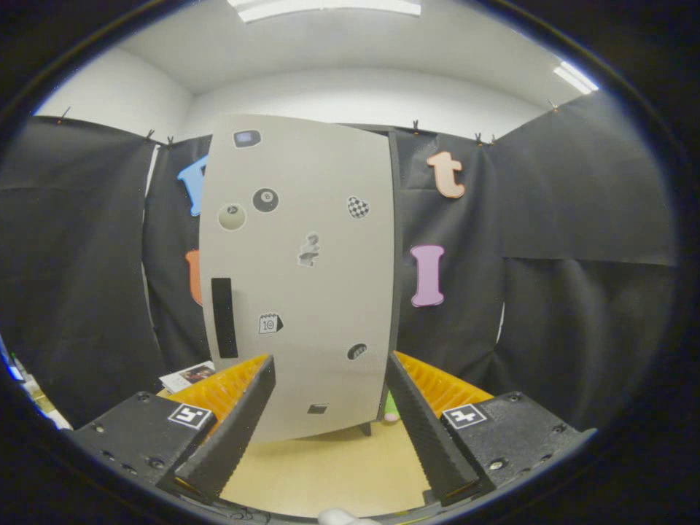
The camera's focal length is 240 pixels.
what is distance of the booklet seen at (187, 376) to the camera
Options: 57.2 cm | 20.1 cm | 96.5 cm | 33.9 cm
57.2 cm
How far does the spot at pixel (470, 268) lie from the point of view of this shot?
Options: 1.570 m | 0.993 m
0.993 m
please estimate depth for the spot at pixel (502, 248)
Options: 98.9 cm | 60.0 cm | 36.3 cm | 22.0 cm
98.9 cm
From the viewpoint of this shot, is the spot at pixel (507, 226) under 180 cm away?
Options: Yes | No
Yes
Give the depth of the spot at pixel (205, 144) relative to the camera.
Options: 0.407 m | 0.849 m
0.849 m
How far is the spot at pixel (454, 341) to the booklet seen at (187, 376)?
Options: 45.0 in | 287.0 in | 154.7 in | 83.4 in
45.0 in
